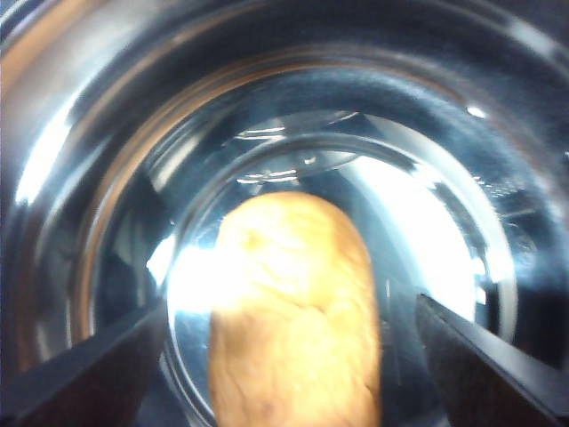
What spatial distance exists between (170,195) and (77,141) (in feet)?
0.149

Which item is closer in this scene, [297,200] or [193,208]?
[297,200]

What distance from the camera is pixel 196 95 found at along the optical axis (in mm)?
135

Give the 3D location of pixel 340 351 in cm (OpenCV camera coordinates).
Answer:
(1.2, 3.5, 10.1)

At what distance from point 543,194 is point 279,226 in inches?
3.43

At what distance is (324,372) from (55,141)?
0.093 meters

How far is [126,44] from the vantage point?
10.4 cm

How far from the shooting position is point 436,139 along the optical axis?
14.9 centimetres

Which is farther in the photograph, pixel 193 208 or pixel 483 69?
pixel 193 208

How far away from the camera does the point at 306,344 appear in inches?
3.95

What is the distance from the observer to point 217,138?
15.4 cm

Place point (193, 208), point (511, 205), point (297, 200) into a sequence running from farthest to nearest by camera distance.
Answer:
point (193, 208), point (511, 205), point (297, 200)

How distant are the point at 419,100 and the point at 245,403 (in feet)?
0.357

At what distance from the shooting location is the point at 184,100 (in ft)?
0.439

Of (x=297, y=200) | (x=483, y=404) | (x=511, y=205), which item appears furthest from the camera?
(x=511, y=205)

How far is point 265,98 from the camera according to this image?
0.482 feet

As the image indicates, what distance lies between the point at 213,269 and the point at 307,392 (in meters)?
0.040

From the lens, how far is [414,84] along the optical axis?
13.3cm

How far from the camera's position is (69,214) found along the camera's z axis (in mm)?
126

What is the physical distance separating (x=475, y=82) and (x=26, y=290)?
0.149 m

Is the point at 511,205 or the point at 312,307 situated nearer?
the point at 312,307

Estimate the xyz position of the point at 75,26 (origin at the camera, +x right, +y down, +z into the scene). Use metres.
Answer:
(-0.050, -0.043, 0.093)

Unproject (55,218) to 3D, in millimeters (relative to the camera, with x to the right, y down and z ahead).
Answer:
(-71, 2, 121)
